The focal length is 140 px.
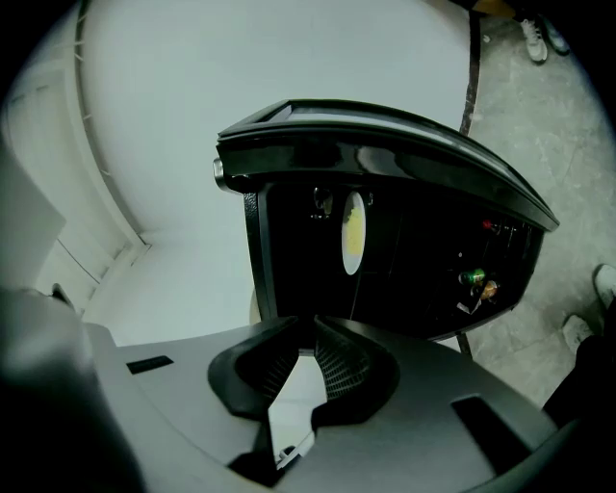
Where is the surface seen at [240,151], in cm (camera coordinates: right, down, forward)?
(-6.2, -8.7, 11.4)

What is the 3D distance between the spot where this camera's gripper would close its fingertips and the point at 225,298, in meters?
0.854

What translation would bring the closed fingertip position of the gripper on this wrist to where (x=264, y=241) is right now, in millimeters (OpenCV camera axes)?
(-52, -59, 91)

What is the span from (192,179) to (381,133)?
1026 millimetres

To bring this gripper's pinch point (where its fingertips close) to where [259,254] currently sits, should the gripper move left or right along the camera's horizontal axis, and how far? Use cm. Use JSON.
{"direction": "left", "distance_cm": 6.1}

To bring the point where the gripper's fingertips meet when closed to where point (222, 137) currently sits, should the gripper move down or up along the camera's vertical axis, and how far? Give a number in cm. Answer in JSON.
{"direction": "up", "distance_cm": 15.2}

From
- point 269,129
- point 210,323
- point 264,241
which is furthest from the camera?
point 210,323

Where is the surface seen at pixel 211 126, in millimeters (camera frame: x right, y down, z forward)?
(-472, -590, 522)

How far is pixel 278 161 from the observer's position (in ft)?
0.402

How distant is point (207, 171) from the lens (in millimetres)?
691

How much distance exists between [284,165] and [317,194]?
0.087m

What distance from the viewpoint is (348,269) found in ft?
0.889

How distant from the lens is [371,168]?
12.2 centimetres

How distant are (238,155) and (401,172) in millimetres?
160

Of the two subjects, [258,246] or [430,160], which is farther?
[258,246]

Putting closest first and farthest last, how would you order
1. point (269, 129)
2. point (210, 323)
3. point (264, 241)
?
point (269, 129) → point (264, 241) → point (210, 323)

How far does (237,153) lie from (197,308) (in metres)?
0.956

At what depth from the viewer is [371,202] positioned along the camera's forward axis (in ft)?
0.665

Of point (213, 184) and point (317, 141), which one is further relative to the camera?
point (213, 184)

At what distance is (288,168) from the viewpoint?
12.7 cm

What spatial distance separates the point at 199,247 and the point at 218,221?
1.110 feet

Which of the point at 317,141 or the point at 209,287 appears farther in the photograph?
the point at 209,287

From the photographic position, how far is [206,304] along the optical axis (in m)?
0.734

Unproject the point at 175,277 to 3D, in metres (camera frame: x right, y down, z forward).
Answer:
(-0.968, 0.240, 0.848)

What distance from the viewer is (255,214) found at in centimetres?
18.5

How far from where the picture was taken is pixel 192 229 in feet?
3.201

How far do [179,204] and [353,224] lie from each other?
1.182 meters
